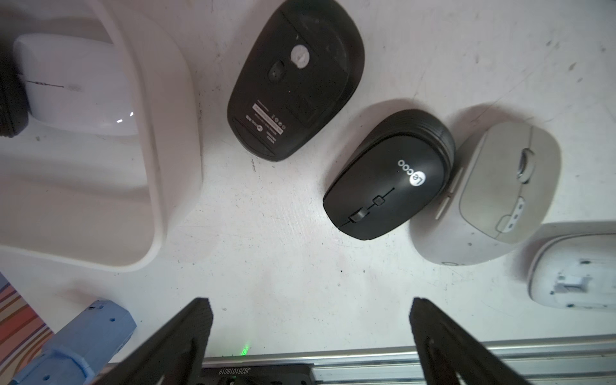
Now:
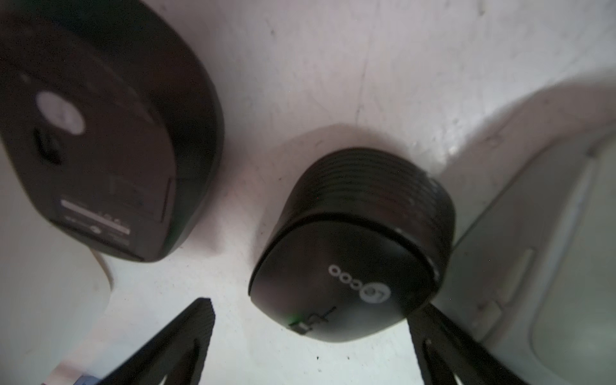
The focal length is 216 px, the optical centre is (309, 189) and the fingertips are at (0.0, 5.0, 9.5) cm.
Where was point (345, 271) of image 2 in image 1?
[406, 163]
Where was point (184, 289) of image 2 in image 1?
[258, 203]
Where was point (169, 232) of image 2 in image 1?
[306, 137]
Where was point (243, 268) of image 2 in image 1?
[313, 188]
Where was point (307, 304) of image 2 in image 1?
[373, 192]
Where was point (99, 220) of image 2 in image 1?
[268, 121]
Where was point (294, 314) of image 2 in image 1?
[358, 204]
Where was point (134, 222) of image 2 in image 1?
[290, 126]
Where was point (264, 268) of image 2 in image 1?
[352, 169]
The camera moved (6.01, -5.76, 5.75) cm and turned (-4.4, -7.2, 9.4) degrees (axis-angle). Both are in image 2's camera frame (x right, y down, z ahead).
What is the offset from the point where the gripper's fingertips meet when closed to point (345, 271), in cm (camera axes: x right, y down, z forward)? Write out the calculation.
Match in image 1: (406, 163)
Lens distortion: small
Without the rotation = (406, 163) rotated by (4.4, 7.2, -9.4) degrees = (435, 124)
Parallax in y = 124 - 271 = -147 px
Pixels from centre = 124 - 189 = -65 px
Depth = (focal length * move down - pixels from centre * move ahead) / parallax = (216 * (-5.76) - (-65) * 5.75) / (-147) = (-1244.16 - (-373.75)) / (-147) = -870.41 / (-147) = 5.9 cm
Right of the camera = (x - centre x) * depth / focal length = (345 - 309) * 5.9 / 216 = 1.0 cm
Down from the camera = (y - centre y) * depth / focal length = (271 - 189) * 5.9 / 216 = 2.2 cm
From the fingertips = (right, down, depth) - fingertips = (1.0, 2.2, 5.9) - (0.0, 5.0, 9.5) = (1.0, -2.8, -3.6) cm
Between the fingers? no
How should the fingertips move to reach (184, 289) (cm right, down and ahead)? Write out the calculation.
Match in image 1: (258, 203)
Lens distortion: small
Without the rotation = (258, 203) rotated by (4.4, 7.2, -9.4) degrees = (288, 192)
Parallax in x = 288 - 184 = 104 px
Pixels from centre = 288 - 309 = -21 px
Depth = (focal length * move right - pixels from centre * move ahead) / parallax = (216 * 6.01 - (-21) * 5.75) / 104 = (1298.16 - (-120.75)) / 104 = 1418.91 / 104 = 13.6 cm
Right of the camera ~ -7.9 cm
Down from the camera ~ 6.0 cm
From the fingertips = (right, down, depth) - fingertips = (-7.9, 6.0, 13.6) - (0.0, 5.0, 9.5) = (-7.9, 1.0, 4.1) cm
Between the fingers? no
